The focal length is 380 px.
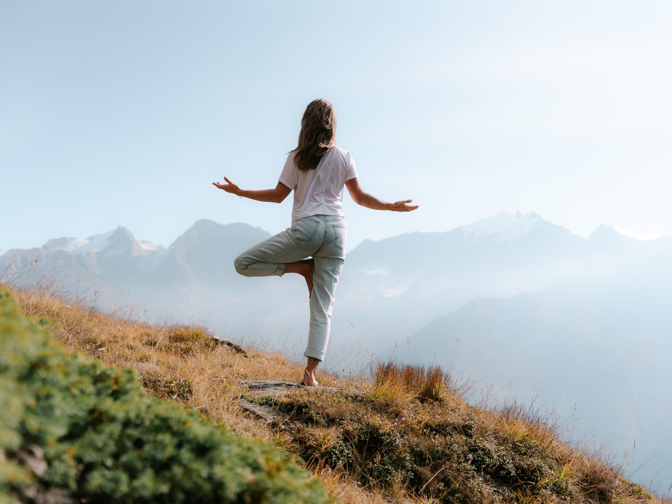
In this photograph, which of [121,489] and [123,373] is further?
[123,373]

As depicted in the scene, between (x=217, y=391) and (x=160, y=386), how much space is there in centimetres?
50

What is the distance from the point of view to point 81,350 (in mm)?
3820

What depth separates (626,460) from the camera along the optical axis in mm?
4944

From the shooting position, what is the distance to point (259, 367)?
5.05 m

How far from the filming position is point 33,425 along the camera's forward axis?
96 cm

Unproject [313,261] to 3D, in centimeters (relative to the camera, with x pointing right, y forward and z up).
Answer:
(-23, 387, -9)

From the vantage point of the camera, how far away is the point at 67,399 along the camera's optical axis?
1140mm

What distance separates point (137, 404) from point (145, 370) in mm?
2376

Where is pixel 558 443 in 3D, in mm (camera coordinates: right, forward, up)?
(2454, 4352, -2129)

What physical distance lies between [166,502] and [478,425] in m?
3.55

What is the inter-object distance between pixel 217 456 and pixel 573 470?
166 inches

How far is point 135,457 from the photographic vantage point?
3.67 feet

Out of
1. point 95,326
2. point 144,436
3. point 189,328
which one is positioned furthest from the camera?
point 189,328

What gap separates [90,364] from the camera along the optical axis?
4.89 feet

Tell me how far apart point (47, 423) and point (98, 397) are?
29 cm

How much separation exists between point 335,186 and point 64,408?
300cm

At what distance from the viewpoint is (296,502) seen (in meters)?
1.09

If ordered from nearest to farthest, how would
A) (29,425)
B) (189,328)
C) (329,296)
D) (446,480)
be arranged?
(29,425) → (446,480) → (329,296) → (189,328)

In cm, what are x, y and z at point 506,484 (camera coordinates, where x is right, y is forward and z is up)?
(149, 343, -204)

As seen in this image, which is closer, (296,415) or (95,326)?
(296,415)

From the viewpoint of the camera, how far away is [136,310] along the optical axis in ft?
26.0

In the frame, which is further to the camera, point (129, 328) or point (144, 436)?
point (129, 328)
